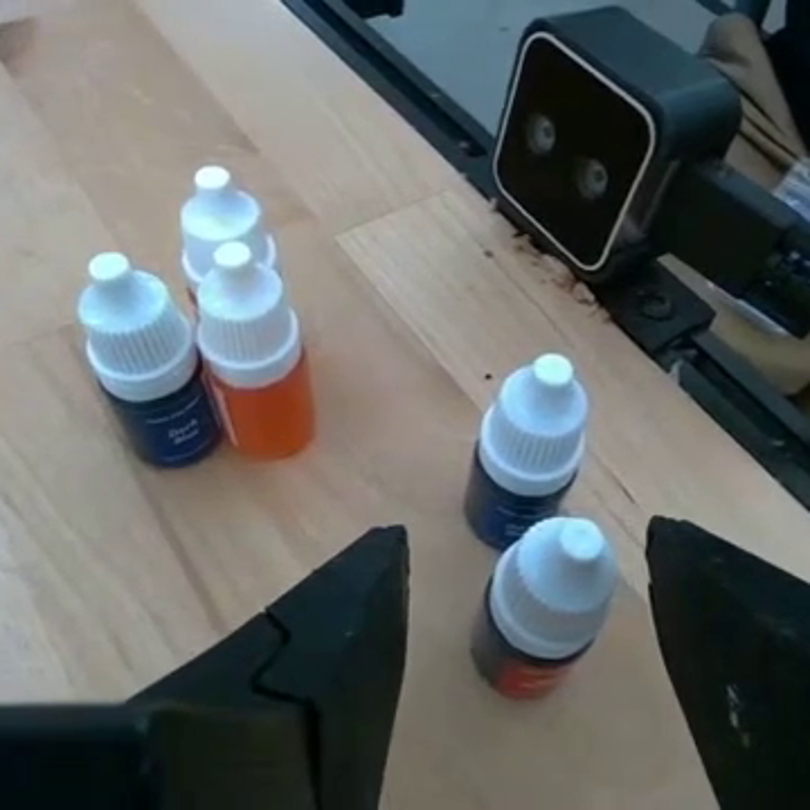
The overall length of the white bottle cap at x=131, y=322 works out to 2.6 cm.
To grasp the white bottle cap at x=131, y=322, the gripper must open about 1.6 cm.
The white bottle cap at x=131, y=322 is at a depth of 11.7 cm.
